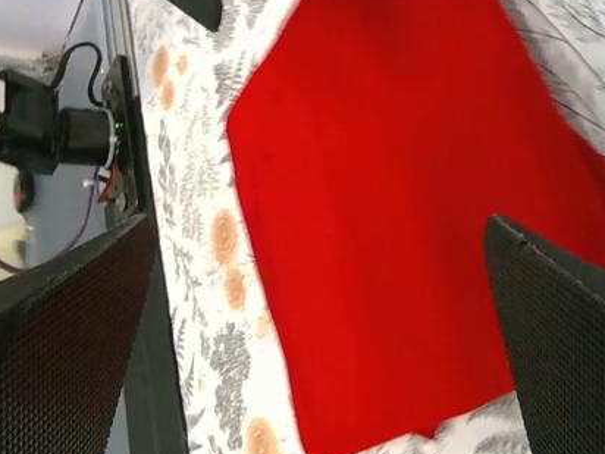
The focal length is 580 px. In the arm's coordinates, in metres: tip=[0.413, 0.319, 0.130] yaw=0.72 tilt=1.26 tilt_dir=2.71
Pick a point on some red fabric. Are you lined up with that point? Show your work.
Red fabric: pixel (397, 122)
Going straight down, the gripper lands at: (557, 236)
Error right in the picture ~ -0.078 m
Error up in the picture ~ 0.058 m
Picture right, in the arm's axes = (cos(yaw), sin(yaw)) = (cos(0.72), sin(0.72)) = (0.752, 0.659)
Picture up, in the arm's axes = (-sin(yaw), cos(yaw)) = (-0.659, 0.752)
Move = error right * picture right + error up * picture up = -0.078 * (0.752, 0.659) + 0.058 * (-0.659, 0.752) = (-0.097, -0.008) m
New position = tip + move = (0.413, 0.319) + (-0.097, -0.008) = (0.316, 0.311) m
Length of the move = sqrt((-0.097)**2 + (-0.008)**2) = 0.097 m
Lined up (within 0.02 m)? 0.097 >= 0.02, so no
